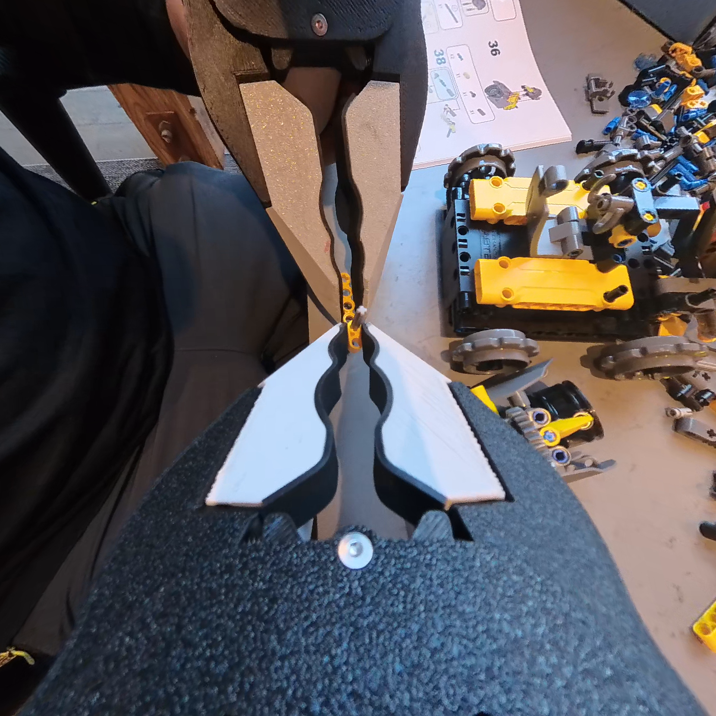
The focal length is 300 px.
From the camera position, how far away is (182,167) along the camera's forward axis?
338mm

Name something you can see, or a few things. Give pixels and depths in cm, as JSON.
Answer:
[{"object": "instruction booklet", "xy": [484, 77], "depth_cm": 22.9}, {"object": "small geared sub-assembly", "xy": [550, 422], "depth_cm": 12.7}, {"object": "short grey axle", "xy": [358, 316], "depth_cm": 14.3}]

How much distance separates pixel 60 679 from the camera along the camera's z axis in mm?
41

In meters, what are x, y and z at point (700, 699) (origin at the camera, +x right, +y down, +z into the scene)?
(0.154, 0.154, 0.135)

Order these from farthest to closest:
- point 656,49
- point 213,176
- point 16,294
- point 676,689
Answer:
point 213,176 > point 656,49 > point 16,294 > point 676,689

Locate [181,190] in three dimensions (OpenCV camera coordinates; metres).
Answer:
(-0.188, -0.179, 0.321)

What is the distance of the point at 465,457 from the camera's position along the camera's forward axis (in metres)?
0.07

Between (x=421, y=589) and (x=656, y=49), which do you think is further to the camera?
(x=656, y=49)

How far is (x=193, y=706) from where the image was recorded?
0.120 feet

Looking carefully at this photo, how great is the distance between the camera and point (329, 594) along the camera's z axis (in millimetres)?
46

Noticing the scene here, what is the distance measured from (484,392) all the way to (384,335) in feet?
0.19

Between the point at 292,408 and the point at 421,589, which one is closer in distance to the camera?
the point at 421,589

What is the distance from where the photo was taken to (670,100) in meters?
0.23

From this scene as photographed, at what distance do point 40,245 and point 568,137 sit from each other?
36.4cm

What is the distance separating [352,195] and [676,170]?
0.24m

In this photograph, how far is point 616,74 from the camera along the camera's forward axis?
23.5 centimetres

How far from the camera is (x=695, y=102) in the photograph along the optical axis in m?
0.23

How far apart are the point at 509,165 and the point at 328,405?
0.18 metres
